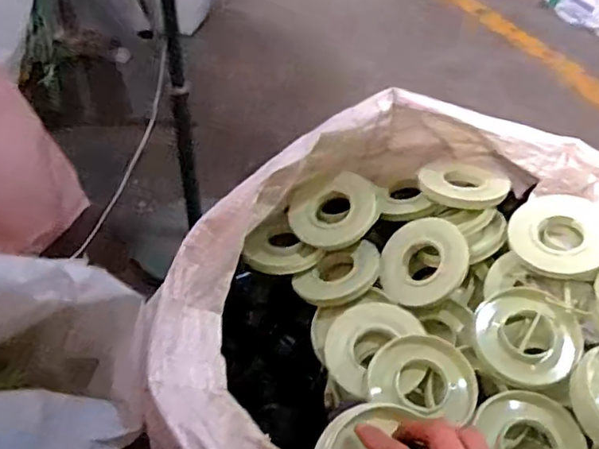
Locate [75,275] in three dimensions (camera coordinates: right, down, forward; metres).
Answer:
(-0.283, 0.065, 0.731)

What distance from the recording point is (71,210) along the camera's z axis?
141.7cm

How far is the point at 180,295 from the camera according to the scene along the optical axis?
0.709 meters

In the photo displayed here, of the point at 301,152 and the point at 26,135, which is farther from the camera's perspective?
the point at 26,135

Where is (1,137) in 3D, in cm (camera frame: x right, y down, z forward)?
(-57.7, -16.7, 112.5)

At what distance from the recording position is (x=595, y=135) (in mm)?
1845

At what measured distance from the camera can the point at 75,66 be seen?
1.685 m

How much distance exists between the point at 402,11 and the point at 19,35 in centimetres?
184.6

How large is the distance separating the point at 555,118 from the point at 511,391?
148.2 centimetres

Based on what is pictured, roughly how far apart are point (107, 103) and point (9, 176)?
697 mm

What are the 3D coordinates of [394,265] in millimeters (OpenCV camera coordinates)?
(138, 60, 842)

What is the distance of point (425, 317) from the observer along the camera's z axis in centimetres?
82.8

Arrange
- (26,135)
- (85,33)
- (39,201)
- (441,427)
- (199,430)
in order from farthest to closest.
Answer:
(85,33)
(39,201)
(26,135)
(199,430)
(441,427)

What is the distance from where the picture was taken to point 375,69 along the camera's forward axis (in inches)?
91.34

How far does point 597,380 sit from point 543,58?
202.8 cm

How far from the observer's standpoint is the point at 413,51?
242.8 centimetres

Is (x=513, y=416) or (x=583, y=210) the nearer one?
(x=513, y=416)

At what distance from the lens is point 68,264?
726mm

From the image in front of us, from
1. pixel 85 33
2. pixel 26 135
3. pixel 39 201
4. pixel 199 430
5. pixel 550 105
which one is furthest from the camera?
pixel 550 105

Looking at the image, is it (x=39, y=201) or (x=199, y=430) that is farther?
(x=39, y=201)

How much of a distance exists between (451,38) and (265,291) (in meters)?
2.001

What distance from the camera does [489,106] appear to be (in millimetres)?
2094

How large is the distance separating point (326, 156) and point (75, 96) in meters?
1.151
